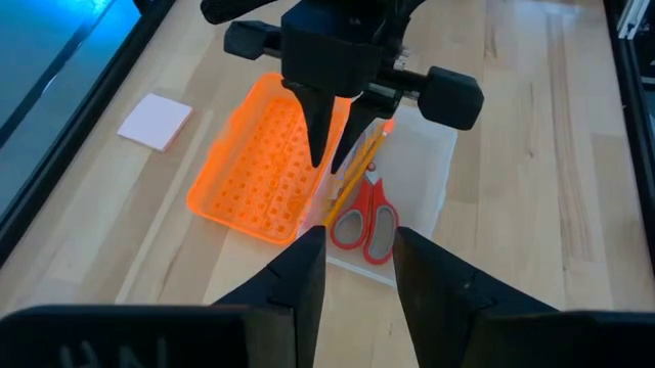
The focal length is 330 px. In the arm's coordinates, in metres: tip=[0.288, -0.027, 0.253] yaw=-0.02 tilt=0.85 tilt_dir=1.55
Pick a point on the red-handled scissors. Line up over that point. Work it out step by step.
Red-handled scissors: at (364, 226)
Spot straight below the gripper: (340, 330)
Offset right in the image ≈ 0.030 m
Offset up in the image ≈ 0.110 m
Image right, in the arm's axes = (cos(yaw), sin(yaw)) = (cos(-0.02), sin(-0.02)) = (1.000, -0.020)
Image up, in the arm's axes = (-sin(yaw), cos(yaw)) = (0.020, 1.000)
Move = offset right × image right + offset up × image up = 0.030 × (1.000, -0.020) + 0.110 × (0.020, 1.000) = (0.032, 0.109) m
Target = tip + move = (0.288, -0.027) + (0.032, 0.109) = (0.320, 0.082) m
Distance to move = √(0.032² + 0.109²) = 0.114 m
Lined up already (within 0.02 m)? 0.114 ≥ 0.02, so no
